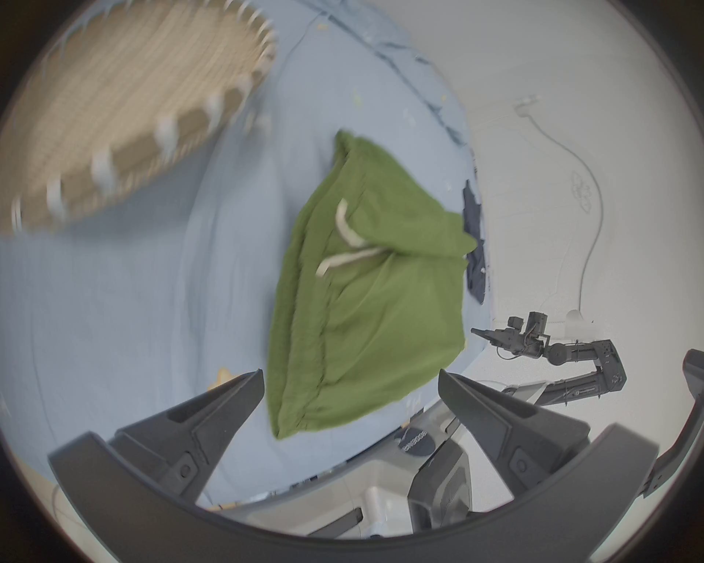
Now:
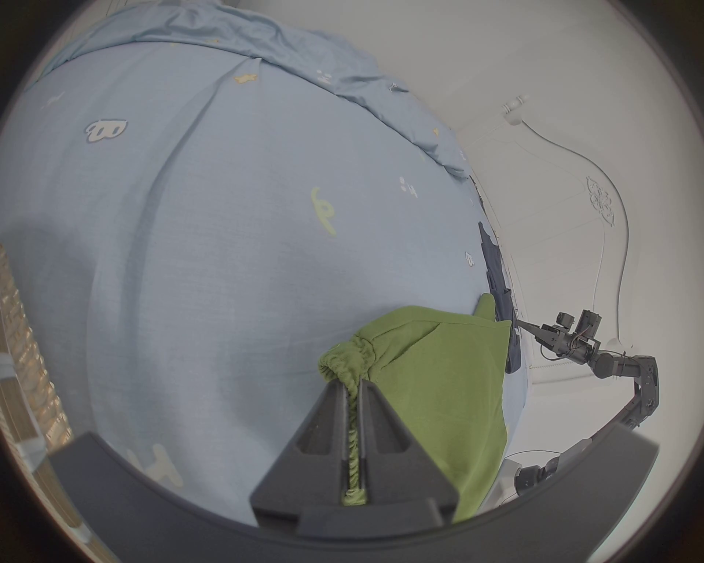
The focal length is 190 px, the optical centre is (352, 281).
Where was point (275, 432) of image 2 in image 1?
[320, 151]
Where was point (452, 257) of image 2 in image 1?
[432, 171]
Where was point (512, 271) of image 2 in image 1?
[490, 234]
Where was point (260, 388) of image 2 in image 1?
[320, 132]
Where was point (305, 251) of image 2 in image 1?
[347, 106]
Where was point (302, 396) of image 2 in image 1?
[336, 147]
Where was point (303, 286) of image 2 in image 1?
[344, 115]
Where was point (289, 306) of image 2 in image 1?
[338, 117]
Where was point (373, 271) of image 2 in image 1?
[378, 133]
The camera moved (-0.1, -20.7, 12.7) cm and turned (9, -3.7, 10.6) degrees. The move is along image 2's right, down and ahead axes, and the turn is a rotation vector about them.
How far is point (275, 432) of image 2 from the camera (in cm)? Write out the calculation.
Same point in image 1: (320, 151)
Lens distortion: too large to triangulate
Depth by eye ≈ 9.4 cm
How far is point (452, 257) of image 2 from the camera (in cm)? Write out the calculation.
Same point in image 1: (432, 171)
Lens distortion: too large to triangulate
Depth by eye ≈ 33.0 cm
